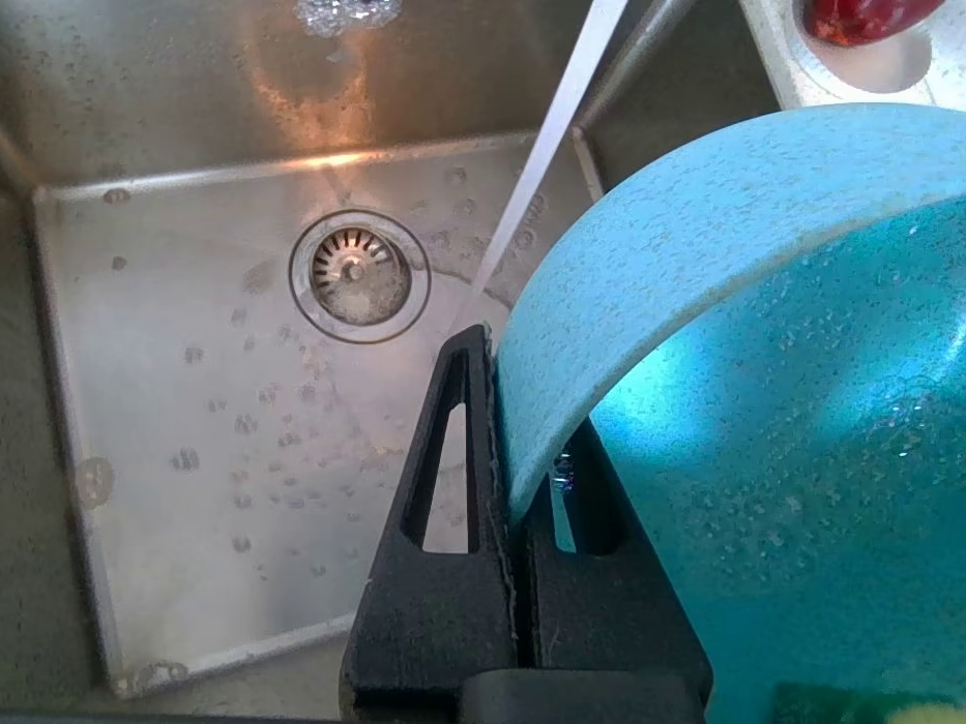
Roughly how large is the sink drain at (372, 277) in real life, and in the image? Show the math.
True span ≈ 11.2 cm
Opposite edges: (290, 277), (429, 277)
Apparent span = 429 - 290 = 139 px
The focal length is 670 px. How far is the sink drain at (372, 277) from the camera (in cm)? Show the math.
Distance = focal length × true span / apparent span = 670 × 11.2 / 139 = 54.0 cm
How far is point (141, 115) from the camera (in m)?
0.46
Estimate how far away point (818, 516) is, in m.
0.17
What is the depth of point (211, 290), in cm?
51.3
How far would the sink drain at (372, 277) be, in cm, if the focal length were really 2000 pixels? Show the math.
Distance = focal length × true span / apparent span = 2000 × 11.2 / 139 = 161.2 cm
